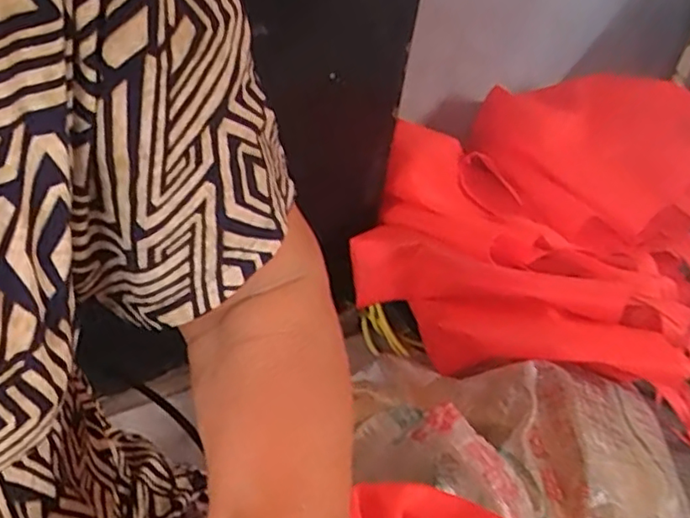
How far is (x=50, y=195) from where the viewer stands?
0.205 m

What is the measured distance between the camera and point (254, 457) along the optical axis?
0.832ft

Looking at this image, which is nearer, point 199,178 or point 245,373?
point 199,178

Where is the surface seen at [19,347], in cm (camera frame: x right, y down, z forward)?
(-10.6, 2.9, 21.1)

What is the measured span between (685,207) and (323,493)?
89.1cm

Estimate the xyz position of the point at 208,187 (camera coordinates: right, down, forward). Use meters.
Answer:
(-0.052, -0.027, 0.241)

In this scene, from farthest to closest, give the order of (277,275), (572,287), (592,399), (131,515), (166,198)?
(572,287), (592,399), (131,515), (277,275), (166,198)

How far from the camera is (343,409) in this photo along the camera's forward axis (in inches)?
11.45

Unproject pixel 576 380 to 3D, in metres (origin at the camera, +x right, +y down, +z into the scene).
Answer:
(0.245, 0.129, 0.655)

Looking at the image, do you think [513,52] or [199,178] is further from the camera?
[513,52]

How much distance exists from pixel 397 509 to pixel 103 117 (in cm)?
26.0

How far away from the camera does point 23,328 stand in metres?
0.210

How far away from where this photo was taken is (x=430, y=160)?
2.795ft

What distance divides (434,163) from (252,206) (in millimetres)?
630

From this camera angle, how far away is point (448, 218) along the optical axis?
77.4cm

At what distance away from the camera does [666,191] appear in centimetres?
102.3

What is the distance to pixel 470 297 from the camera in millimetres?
732

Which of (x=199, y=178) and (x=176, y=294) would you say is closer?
(x=199, y=178)

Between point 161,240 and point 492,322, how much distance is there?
537 mm

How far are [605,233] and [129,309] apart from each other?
2.535 ft

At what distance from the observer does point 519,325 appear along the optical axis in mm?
707

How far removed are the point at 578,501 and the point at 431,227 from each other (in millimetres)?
355

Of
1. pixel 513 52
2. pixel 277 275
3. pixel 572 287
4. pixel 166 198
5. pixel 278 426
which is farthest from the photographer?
pixel 513 52
